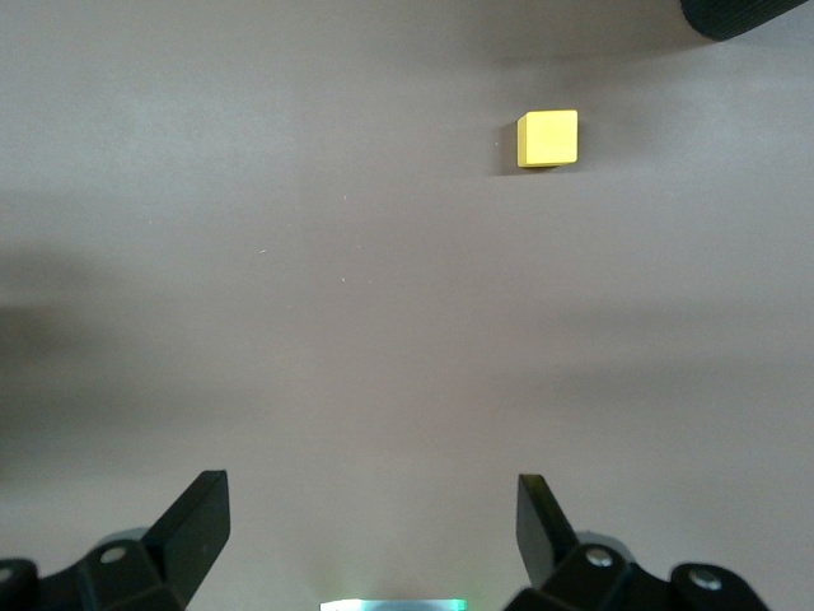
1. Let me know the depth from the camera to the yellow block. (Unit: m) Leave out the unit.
0.479
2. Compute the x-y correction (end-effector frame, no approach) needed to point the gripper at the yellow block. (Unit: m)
right 0.148, then up 0.192
